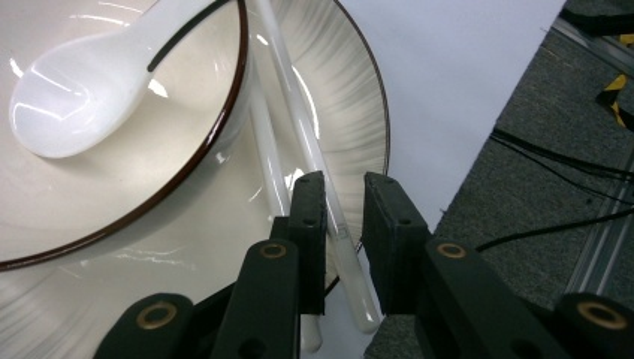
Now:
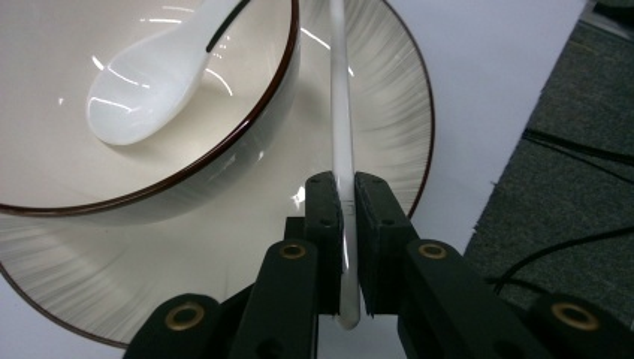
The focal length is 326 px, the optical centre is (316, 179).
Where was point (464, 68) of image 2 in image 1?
[426, 90]
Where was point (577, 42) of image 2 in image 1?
[543, 46]
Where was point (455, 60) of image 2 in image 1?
[418, 82]
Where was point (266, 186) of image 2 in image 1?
[215, 205]
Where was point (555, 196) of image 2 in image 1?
[506, 192]
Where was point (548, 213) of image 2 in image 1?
[498, 207]
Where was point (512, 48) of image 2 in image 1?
[474, 74]
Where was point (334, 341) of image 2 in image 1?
out of view
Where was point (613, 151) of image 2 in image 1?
[561, 153]
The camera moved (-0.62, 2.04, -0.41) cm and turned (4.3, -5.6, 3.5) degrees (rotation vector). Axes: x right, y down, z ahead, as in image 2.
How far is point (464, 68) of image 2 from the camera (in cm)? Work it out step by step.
Same point in image 1: (426, 90)
Lens distortion: small
Corrected for the turn = (426, 90) rotated by (-4.3, 5.6, -3.5) degrees = (455, 105)
Shift in y = 105 - 68 = 37 px
Pixels from centre = 105 - 179 = -74 px
Depth = (focal length · move down - pixels from centre · move ahead) / shift = (326 · 2.04 - (-74) · (-0.41)) / 37 = (665.04 - 30.34) / 37 = 634.7 / 37 = 17.2 cm
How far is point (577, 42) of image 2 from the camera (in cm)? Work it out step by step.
Same point in image 1: (543, 46)
Lens distortion: small
Corrected for the turn = (543, 46) rotated by (-4.3, 5.6, -3.5) degrees = (577, 50)
Shift in y = 50 - 42 = 8 px, too small to triangulate
Depth by eye ≈ 93.8 cm
